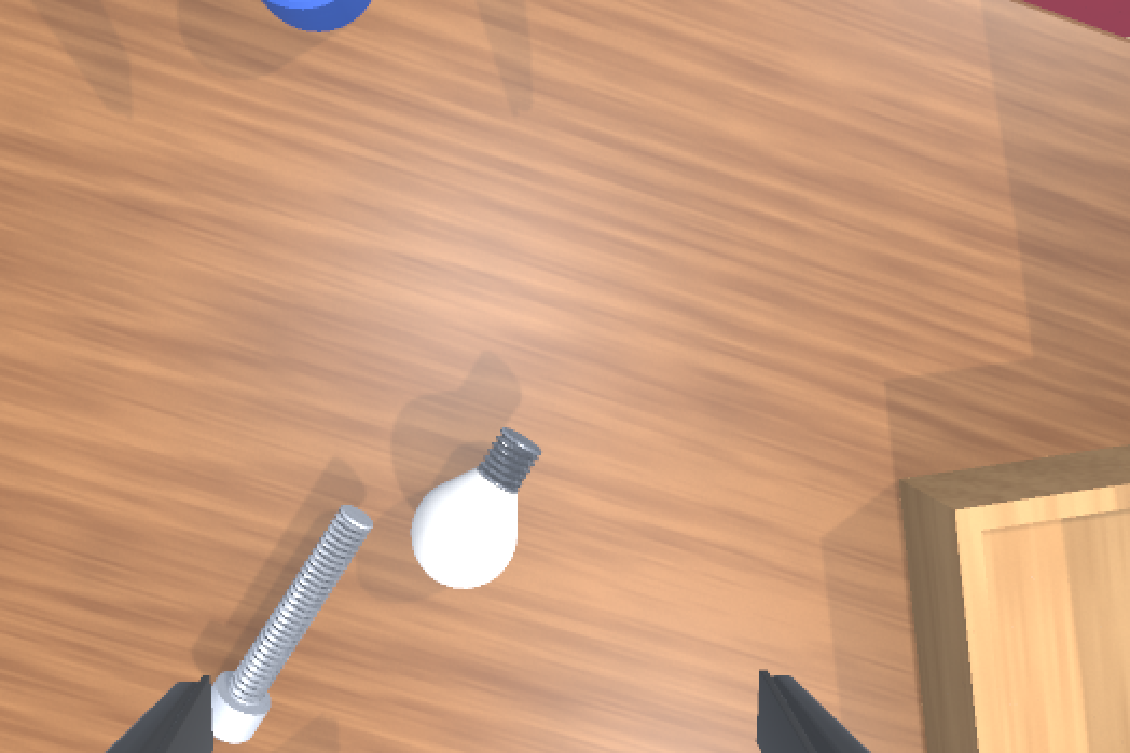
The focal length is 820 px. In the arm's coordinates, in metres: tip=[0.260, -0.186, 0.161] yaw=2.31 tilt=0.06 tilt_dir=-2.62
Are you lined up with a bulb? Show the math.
Bulb: pixel (475, 516)
Where the gripper would land: (483, 542)
Error right in the picture: about -0.002 m
Error up in the picture: about 0.006 m
Picture right, in the arm's axes = (cos(yaw), sin(yaw)) = (cos(2.31), sin(2.31)) = (-0.674, 0.739)
Picture up, in the arm's axes = (-sin(yaw), cos(yaw)) = (-0.739, -0.674)
Move = error right * picture right + error up * picture up = -0.002 * (-0.674, 0.739) + 0.006 * (-0.739, -0.674) = (-0.003, -0.006) m
Target = tip + move = (0.260, -0.186) + (-0.003, -0.006) = (0.257, -0.192) m
Length of the move = sqrt((-0.003)^2 + (-0.006)^2) = 0.007 m
Lined up (within 0.02 m)? 0.007 < 0.02, so yes
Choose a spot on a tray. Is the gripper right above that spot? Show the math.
Tray: pixel (1057, 635)
Where the gripper would land: (483, 542)
Error right in the picture: about 0.155 m
Error up in the picture: about -0.035 m
Picture right, in the arm's axes = (cos(yaw), sin(yaw)) = (cos(2.31), sin(2.31)) = (-0.674, 0.739)
Picture up, in the arm's axes = (-sin(yaw), cos(yaw)) = (-0.739, -0.674)
Move = error right * picture right + error up * picture up = 0.155 * (-0.674, 0.739) + (-0.035) * (-0.739, -0.674) = (-0.079, 0.138) m
Target = tip + move = (0.260, -0.186) + (-0.079, 0.138) = (0.181, -0.048) m
Length of the move = sqrt((-0.079)^2 + 0.138^2) = 0.159 m
Lined up (within 0.02 m)? 0.159 >= 0.02, so no
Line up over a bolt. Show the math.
Bolt: pixel (285, 628)
Where the gripper would land: (483, 542)
Error right in the picture: about -0.049 m
Error up in the picture: about -0.027 m
Picture right, in the arm's axes = (cos(yaw), sin(yaw)) = (cos(2.31), sin(2.31)) = (-0.674, 0.739)
Picture up, in the arm's axes = (-sin(yaw), cos(yaw)) = (-0.739, -0.674)
Move = error right * picture right + error up * picture up = -0.049 * (-0.674, 0.739) + (-0.027) * (-0.739, -0.674) = (0.053, -0.018) m
Target = tip + move = (0.260, -0.186) + (0.053, -0.018) = (0.313, -0.204) m
Length of the move = sqrt(0.053^2 + (-0.018)^2) = 0.056 m
Lined up before the move (within 0.02 m)? 0.056 >= 0.02, so no
